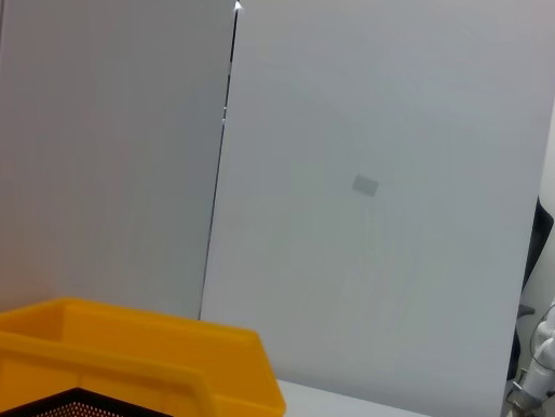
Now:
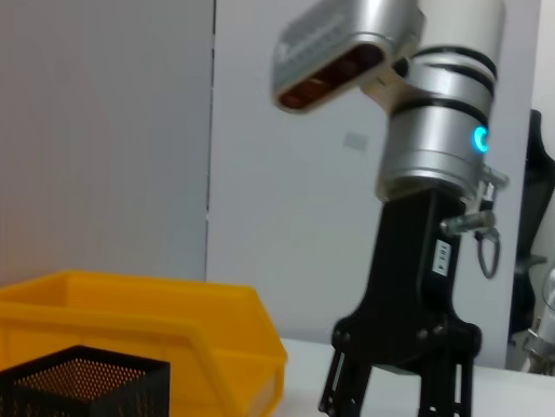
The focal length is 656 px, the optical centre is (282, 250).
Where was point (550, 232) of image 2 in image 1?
[539, 284]
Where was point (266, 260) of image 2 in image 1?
[264, 298]
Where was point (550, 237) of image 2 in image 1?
[540, 288]
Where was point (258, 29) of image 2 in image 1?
[277, 66]
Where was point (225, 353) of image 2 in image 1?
[222, 398]
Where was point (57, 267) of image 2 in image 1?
[56, 293]
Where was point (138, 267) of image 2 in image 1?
[136, 296]
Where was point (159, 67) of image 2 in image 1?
[176, 96]
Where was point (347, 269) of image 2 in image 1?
[346, 314]
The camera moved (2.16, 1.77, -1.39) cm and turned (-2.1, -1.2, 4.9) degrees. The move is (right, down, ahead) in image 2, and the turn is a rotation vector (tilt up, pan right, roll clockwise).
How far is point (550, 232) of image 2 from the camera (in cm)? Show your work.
In image 1: (539, 284)
Lens distortion: small
With the camera's turn undone = (539, 284) rotated by (2.1, 1.2, -4.9) degrees = (556, 237)
Shift in x = 556 - 550 = 6 px, too small to triangulate
Estimated depth ≈ 261.3 cm
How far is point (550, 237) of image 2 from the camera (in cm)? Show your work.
In image 1: (540, 288)
Lens distortion: small
With the camera's turn undone = (540, 288) rotated by (2.1, 1.2, -4.9) degrees = (557, 241)
Shift in x = 557 - 550 = 7 px, too small to triangulate
Estimated depth ≈ 261.5 cm
